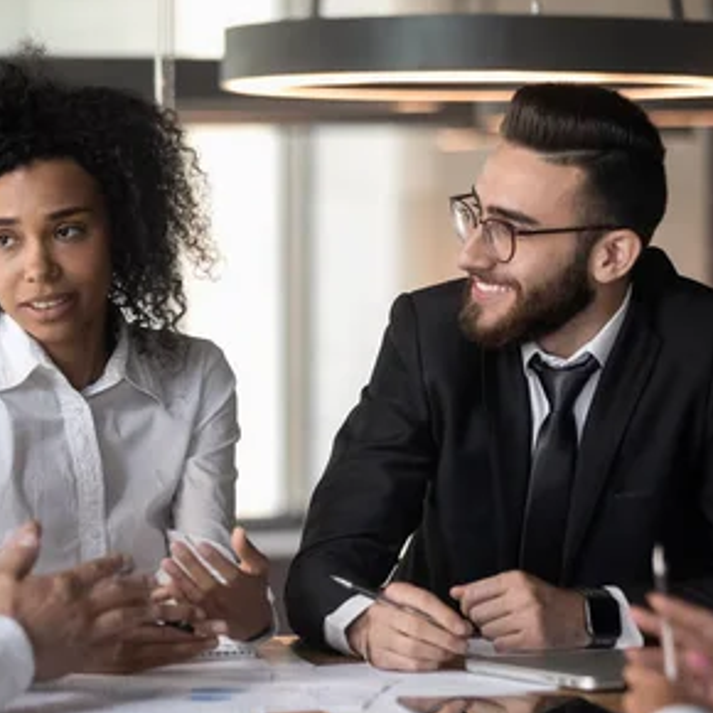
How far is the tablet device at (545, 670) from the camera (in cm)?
280.7
